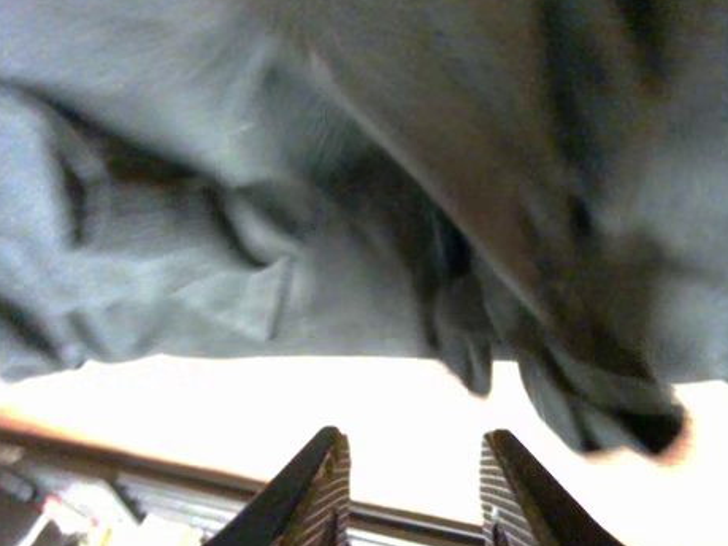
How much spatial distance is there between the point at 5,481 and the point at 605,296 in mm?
437

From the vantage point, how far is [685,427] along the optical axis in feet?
0.68

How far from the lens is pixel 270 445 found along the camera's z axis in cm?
31.9

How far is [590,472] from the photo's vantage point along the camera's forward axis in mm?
245

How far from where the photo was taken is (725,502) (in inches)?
9.03

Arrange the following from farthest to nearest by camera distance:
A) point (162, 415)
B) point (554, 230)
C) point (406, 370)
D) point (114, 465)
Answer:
point (114, 465) → point (162, 415) → point (406, 370) → point (554, 230)

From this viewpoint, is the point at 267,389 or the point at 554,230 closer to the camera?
the point at 554,230

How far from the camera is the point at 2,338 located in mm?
291

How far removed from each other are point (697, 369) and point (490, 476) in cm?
13.7

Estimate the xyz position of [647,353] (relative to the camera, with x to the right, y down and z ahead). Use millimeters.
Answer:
(106, 30, 182)

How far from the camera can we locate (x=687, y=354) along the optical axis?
0.582 ft

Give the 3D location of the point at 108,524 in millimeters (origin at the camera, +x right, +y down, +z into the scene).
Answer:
(-196, 194, 417)

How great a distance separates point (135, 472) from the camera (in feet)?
1.27

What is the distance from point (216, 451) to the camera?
1.133 ft

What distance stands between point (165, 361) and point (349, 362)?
0.366 ft

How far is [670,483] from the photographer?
232 mm

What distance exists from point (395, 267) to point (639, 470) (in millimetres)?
159

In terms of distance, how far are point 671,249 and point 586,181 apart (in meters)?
0.04

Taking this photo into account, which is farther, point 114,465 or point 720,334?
point 114,465

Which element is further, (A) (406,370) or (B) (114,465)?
(B) (114,465)

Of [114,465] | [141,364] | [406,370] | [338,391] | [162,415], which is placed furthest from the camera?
[114,465]

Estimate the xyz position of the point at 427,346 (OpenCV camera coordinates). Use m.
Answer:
(0.027, 0.031, 0.215)

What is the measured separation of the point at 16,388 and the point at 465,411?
0.31 meters
